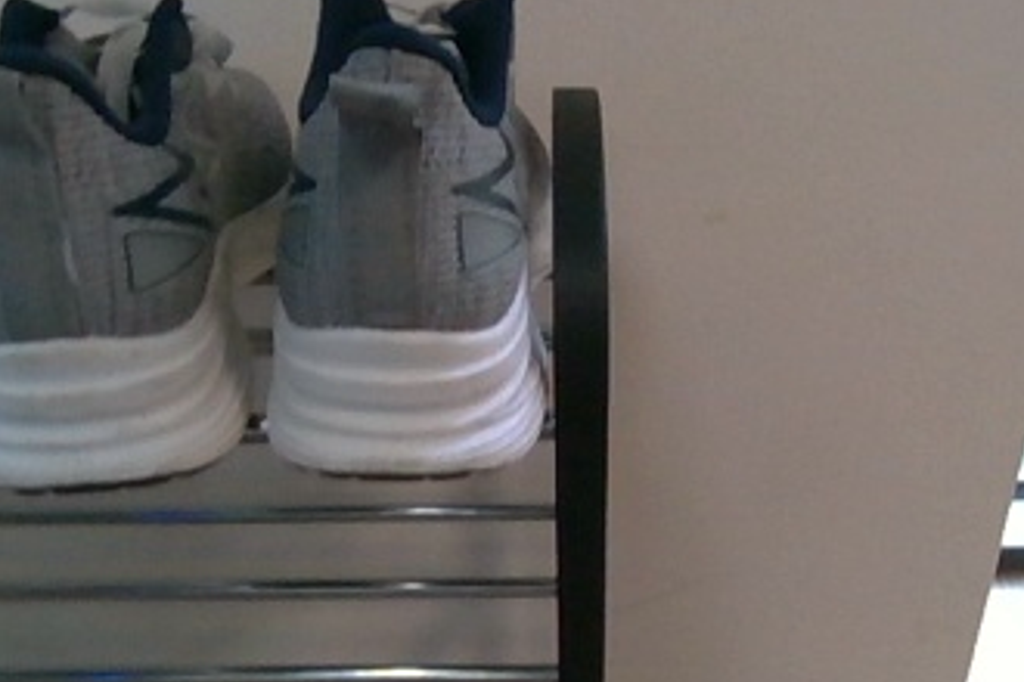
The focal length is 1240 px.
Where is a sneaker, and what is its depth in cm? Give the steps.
Position in the image: (122, 153)
Edge pixels: (124, 26), (124, 482)
Apparent size = 482 - 26 = 456 px
Physical size ≈ 12.0 cm
Distance = focal length * physical size / apparent size = 1240 * 12.0 / 456 = 32.6 cm
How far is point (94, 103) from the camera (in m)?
0.30
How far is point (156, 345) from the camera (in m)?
0.33
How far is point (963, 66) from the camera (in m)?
0.48
